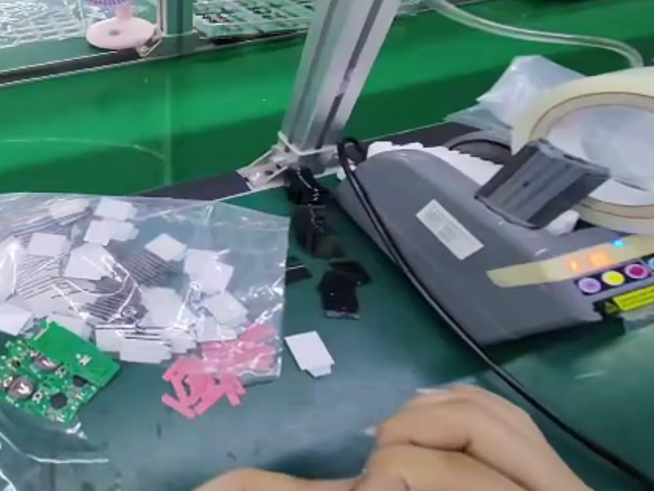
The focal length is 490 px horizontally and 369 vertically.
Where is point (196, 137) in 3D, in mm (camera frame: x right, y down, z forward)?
(-229, -259, 881)

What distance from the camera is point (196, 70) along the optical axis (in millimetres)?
726

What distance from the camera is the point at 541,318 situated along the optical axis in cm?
39.0

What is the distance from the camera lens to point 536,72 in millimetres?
458

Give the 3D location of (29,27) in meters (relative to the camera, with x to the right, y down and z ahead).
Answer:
(-0.458, -0.461, 0.633)

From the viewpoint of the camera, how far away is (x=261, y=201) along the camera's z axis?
19.82 inches

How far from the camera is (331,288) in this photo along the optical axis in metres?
0.465

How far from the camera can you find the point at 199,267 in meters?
0.432

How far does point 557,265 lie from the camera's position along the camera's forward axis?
1.190ft

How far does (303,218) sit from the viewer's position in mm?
487

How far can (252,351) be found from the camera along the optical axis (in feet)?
1.328
